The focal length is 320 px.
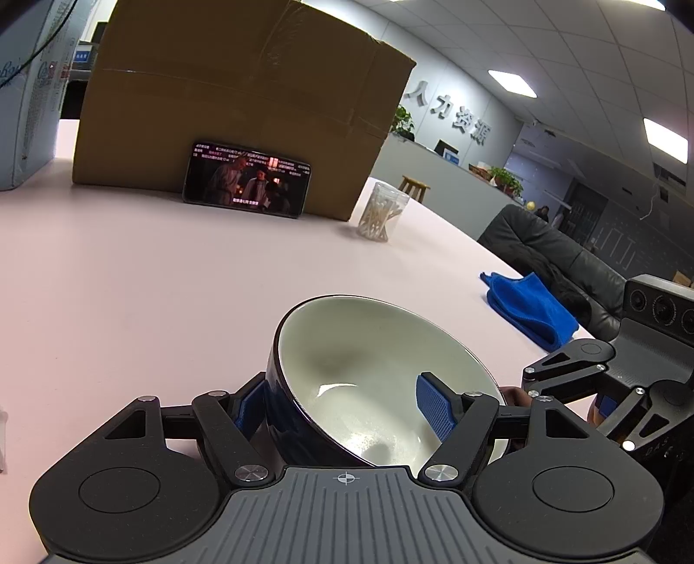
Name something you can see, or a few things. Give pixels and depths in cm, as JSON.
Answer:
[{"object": "large cardboard box", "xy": [243, 100], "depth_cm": 30.6}, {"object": "folded blue cloth", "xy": [529, 310], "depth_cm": 41.8}, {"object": "bowl", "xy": [369, 369], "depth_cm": 17.7}, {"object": "pink table", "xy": [130, 304], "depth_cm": 16.9}, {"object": "phone", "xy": [247, 178], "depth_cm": 35.0}]

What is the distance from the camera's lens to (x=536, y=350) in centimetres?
34.4

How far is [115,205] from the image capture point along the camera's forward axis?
10.07 inches

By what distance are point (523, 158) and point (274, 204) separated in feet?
20.055

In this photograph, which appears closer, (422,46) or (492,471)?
(492,471)

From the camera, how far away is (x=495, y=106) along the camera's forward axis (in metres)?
4.166

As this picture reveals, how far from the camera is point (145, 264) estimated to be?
20.7cm

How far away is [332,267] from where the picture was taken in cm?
32.1

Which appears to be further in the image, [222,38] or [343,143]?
[343,143]

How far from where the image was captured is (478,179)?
3072 millimetres

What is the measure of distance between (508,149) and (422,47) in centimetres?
247.4

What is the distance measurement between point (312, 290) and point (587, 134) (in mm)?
5004

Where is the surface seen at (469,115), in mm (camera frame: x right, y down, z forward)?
(1830, -2807, 4100)

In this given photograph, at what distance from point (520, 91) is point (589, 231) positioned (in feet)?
8.777

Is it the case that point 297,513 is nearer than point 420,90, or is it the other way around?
point 297,513

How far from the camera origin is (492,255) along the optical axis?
28.42 inches

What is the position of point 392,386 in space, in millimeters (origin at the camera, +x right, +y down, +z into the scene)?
(24, 48, 174)

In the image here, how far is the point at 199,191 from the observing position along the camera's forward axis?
32.5cm
